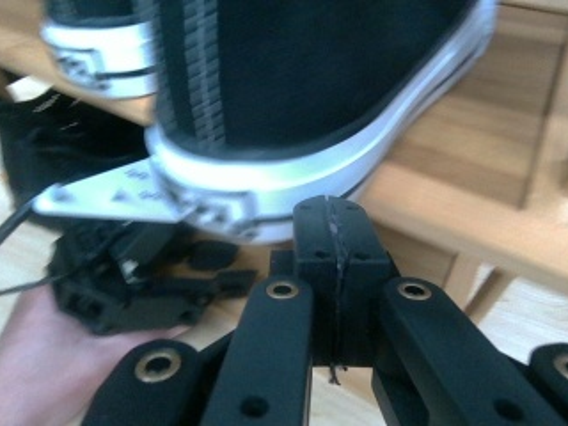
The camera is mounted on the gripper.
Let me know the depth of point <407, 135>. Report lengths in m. 0.160 m
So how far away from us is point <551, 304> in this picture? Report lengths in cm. 31.0 cm
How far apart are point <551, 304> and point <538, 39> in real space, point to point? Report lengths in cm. 21.1 cm
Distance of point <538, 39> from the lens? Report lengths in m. 0.213 m
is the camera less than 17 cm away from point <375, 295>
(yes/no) yes
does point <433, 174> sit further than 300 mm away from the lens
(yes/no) no
